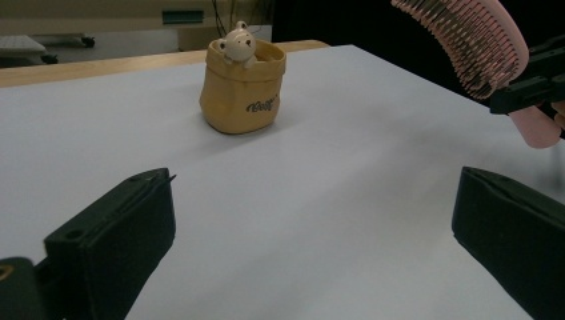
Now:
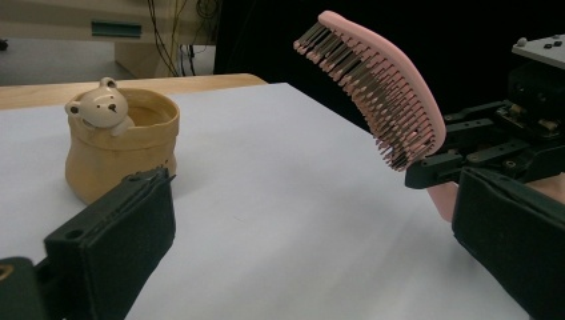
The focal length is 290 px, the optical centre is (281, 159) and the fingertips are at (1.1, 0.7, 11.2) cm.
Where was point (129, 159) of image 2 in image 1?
[253, 90]
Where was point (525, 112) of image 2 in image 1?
out of view
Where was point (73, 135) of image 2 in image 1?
[212, 72]
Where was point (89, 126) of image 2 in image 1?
[229, 60]
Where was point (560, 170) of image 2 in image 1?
out of view
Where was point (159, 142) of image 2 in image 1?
[273, 77]
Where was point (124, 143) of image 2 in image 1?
[251, 75]
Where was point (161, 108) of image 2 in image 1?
[268, 54]
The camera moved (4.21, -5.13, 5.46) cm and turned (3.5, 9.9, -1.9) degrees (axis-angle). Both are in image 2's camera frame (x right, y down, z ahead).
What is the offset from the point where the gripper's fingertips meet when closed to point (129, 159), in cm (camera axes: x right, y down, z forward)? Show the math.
Same point in image 1: (253, 90)
Lens distortion: small
Without the rotation = (253, 90) rotated by (-3.5, -9.9, 1.9) degrees = (204, 105)
Shift in x = 204 - 129 = 75 px
Pixels from centre = 204 - 281 = -77 px
Depth = (focal length * move right - pixels from centre * move ahead) / shift = (290 * 4.21 - (-77) * 5.46) / 75 = (1220.9 - (-420.42)) / 75 = 1641.32 / 75 = 21.9 cm
Right of the camera = (x - centre x) * depth / focal length = (129 - 281) * 21.9 / 290 = -11.5 cm
Down from the camera = (y - centre y) * depth / focal length = (159 - 159) * 21.9 / 290 = 0.0 cm
Offset = (right, down, depth) - fingertips = (-11.5, 0.0, 21.9) - (1.1, 0.7, 11.2) = (-12.6, -0.7, 10.7) cm
Is that point where the fingertips would close? no
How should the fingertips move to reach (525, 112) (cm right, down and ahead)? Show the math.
Same point in image 1: out of view, so can't triangulate
Depth by eye ≈ 22.5 cm
Right of the camera ≈ 19.2 cm
Down from the camera ≈ -3.7 cm
Offset = (right, down, depth) - fingertips = (19.2, -3.7, 22.5) - (1.1, 0.7, 11.2) = (18.1, -4.4, 11.3) cm
Is that point where the fingertips would close? no
